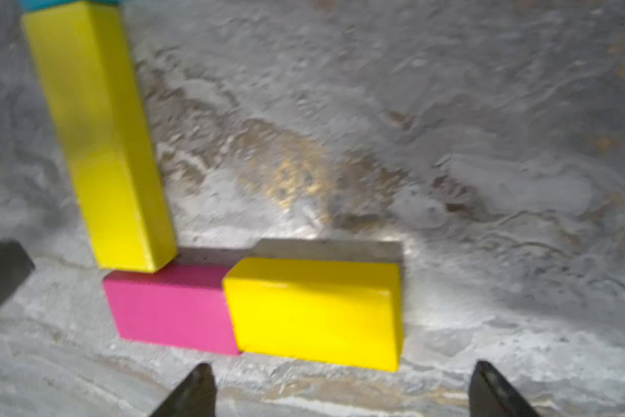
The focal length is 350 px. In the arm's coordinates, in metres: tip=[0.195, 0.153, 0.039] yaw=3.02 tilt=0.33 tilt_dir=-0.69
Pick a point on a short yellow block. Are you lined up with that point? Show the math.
Short yellow block: pixel (315, 311)
Going straight down, the gripper lands at: (366, 333)
Offset right in the picture: about -0.019 m
Offset up in the picture: about 0.004 m
Picture right, in the arm's axes = (cos(yaw), sin(yaw)) = (cos(3.02), sin(3.02)) = (-0.993, 0.121)
Picture up, in the arm's axes = (-sin(yaw), cos(yaw)) = (-0.121, -0.993)
Move = offset right * picture right + offset up * picture up = -0.019 * (-0.993, 0.121) + 0.004 * (-0.121, -0.993) = (0.018, -0.006) m
Goal = tip + move = (0.195, 0.153) + (0.018, -0.006) = (0.213, 0.147) m
Length of the move = sqrt(0.018^2 + (-0.006)^2) = 0.019 m
Lined up (within 0.02 m)? 0.019 < 0.02, so yes
